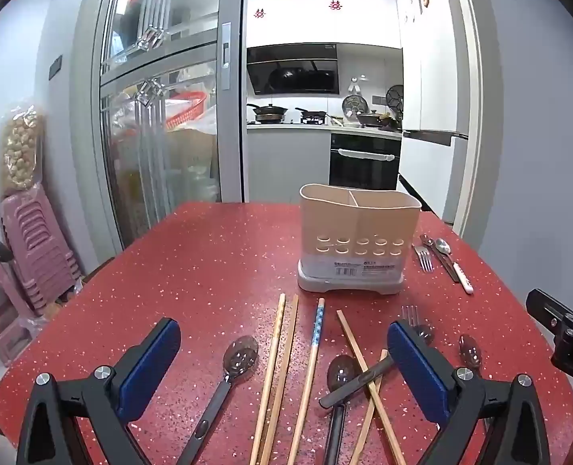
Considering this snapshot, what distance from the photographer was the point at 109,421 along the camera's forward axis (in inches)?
1.49

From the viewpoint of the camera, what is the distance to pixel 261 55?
1905 millimetres

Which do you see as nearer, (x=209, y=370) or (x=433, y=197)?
(x=209, y=370)

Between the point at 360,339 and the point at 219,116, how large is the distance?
643mm

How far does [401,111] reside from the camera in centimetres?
200.9

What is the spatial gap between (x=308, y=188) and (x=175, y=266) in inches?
9.94

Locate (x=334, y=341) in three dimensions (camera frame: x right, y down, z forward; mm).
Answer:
(53, 119, 248)

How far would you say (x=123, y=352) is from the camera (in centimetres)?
21.2

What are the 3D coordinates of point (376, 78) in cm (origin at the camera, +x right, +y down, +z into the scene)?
(87.5, -152.0, 196.1)

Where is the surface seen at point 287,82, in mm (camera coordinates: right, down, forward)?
(16, -1520, 2174)

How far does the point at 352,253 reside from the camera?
0.995 feet

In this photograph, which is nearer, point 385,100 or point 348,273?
point 348,273

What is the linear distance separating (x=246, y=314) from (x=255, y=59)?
2.454 metres

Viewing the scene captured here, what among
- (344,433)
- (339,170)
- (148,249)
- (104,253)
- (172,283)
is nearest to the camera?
(344,433)

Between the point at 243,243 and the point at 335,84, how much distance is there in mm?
2254

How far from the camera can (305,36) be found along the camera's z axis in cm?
164.1

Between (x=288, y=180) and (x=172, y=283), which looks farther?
(x=288, y=180)

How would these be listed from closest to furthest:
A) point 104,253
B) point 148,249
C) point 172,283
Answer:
1. point 172,283
2. point 148,249
3. point 104,253

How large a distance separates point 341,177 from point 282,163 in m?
0.510

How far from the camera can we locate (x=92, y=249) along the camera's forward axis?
36.70 inches

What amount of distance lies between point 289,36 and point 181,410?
95.42 inches

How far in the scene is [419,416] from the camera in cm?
15.2

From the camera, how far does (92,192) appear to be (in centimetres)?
83.4
